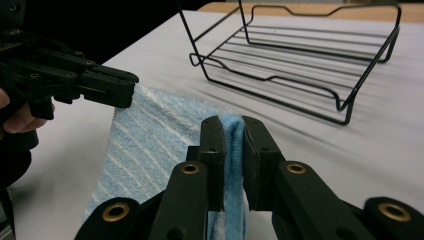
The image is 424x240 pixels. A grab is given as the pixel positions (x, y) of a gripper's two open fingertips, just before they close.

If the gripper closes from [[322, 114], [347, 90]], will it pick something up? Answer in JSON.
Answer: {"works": false, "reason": "blocked"}

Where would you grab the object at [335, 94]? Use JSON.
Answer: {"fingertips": [[303, 102], [326, 76]]}

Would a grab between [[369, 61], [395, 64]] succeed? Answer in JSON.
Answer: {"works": true}

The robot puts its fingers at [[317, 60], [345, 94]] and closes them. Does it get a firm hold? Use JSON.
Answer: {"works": false, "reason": "finger_hits_object"}

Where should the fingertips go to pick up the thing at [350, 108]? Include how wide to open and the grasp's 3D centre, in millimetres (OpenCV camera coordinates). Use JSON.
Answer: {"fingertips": [[356, 77], [387, 83]], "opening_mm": 27, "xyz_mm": [165, -41, 223]}

